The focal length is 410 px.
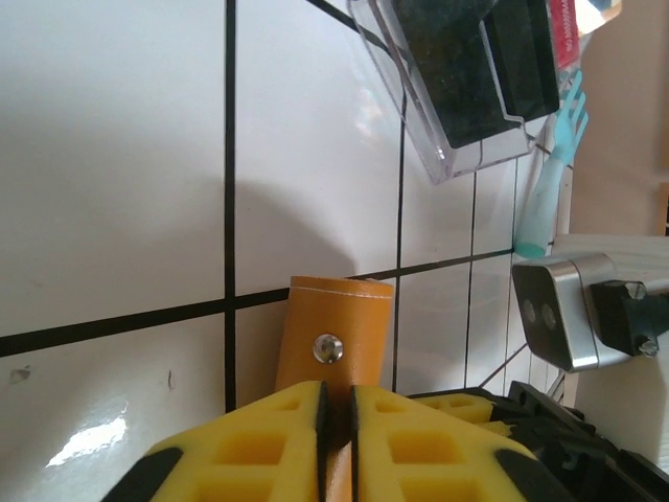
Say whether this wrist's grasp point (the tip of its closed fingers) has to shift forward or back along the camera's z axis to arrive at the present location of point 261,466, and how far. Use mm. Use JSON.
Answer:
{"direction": "back", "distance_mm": 34}

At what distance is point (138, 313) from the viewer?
10.0cm

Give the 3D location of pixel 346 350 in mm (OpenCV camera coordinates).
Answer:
(3, 24, 100)

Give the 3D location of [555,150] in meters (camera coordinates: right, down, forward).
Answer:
(0.212, -0.098, 0.390)

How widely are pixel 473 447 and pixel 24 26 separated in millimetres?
110

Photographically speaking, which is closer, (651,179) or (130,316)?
(130,316)

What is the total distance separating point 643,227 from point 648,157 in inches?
3.83

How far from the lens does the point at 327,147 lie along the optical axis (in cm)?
15.1

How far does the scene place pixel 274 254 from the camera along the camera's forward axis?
0.440 feet

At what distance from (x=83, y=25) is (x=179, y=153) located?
3.2 cm

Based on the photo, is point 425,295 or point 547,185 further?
point 547,185

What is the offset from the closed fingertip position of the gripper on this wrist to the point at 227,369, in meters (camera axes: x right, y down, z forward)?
(-0.033, 0.000, 0.029)

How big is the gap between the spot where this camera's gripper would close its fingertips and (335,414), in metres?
0.006

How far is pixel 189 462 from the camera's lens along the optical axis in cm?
6.1

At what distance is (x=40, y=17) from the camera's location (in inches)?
3.14

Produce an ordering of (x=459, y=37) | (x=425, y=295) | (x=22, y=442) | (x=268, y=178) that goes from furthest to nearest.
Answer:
(x=425, y=295) > (x=459, y=37) > (x=268, y=178) > (x=22, y=442)

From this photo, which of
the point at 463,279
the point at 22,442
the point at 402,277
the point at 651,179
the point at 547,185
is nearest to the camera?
the point at 22,442

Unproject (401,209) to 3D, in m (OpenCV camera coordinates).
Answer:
(0.033, -0.021, 0.198)

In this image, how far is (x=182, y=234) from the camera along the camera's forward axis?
107mm

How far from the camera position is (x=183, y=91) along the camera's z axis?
105 millimetres

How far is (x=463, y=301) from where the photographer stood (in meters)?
0.27

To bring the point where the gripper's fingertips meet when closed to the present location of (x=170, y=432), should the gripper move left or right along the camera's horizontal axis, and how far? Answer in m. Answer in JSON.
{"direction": "left", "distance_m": 0.044}

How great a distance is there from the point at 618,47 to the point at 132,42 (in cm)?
71.5

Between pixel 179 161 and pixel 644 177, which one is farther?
pixel 644 177

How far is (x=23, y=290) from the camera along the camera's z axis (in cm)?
8.1

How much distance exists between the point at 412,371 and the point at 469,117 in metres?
0.13

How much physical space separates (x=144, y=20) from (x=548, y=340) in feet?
0.56
